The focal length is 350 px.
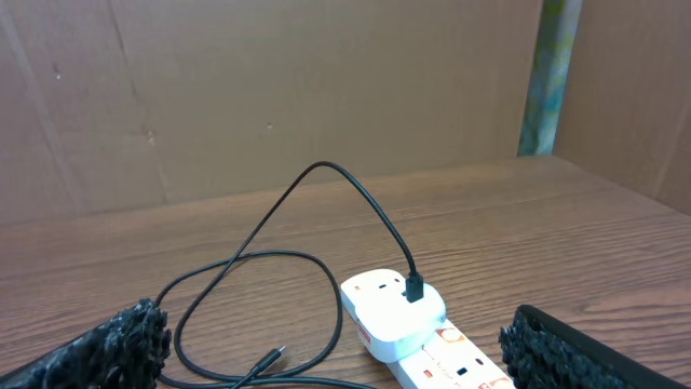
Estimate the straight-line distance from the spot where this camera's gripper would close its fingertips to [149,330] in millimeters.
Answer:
48

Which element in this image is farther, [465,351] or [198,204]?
[198,204]

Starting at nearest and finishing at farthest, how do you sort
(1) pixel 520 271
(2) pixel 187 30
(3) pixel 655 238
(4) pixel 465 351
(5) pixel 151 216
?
(4) pixel 465 351 → (1) pixel 520 271 → (3) pixel 655 238 → (2) pixel 187 30 → (5) pixel 151 216

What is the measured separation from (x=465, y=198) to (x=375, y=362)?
336mm

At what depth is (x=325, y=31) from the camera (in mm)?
547

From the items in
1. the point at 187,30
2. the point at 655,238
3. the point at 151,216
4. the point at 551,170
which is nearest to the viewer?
the point at 655,238

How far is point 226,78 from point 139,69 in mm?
125

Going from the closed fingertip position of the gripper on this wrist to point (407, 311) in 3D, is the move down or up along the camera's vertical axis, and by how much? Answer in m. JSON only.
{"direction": "down", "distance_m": 0.056}

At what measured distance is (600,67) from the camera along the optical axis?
22.40 inches

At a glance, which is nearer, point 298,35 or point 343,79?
point 298,35

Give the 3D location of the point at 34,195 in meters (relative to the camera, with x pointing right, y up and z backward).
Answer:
(-0.502, -0.003, -0.565)

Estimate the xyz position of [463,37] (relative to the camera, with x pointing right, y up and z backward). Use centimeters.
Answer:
(20.4, 26.2, -58.6)

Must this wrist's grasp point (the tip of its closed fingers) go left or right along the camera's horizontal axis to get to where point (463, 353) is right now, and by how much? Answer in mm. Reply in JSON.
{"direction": "right", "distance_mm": 91}

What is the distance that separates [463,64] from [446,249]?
0.349 meters

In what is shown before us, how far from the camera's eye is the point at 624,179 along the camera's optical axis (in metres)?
0.552

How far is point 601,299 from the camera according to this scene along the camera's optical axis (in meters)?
0.337

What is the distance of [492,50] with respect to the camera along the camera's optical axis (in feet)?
1.979

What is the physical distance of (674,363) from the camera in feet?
0.896

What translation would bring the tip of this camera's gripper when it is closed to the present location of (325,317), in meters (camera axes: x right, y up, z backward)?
(-0.016, -0.086, -0.245)

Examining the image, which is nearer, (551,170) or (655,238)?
(655,238)

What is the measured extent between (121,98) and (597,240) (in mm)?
692

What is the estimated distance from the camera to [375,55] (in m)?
0.574

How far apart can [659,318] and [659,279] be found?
6.5 cm

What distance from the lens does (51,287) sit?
412 millimetres

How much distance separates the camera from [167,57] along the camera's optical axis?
1.719 feet

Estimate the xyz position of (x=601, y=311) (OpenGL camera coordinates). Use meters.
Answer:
(0.243, -0.111, -0.324)

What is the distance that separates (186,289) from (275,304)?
112mm
